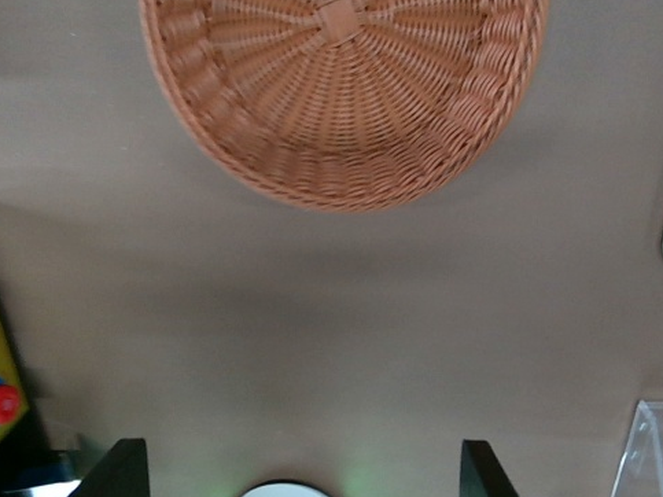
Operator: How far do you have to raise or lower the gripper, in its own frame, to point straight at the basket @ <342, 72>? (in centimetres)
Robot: You'd move 17.4 centimetres up.
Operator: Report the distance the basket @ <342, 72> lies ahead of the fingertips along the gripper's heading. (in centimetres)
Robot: Around 31.1 centimetres to go.
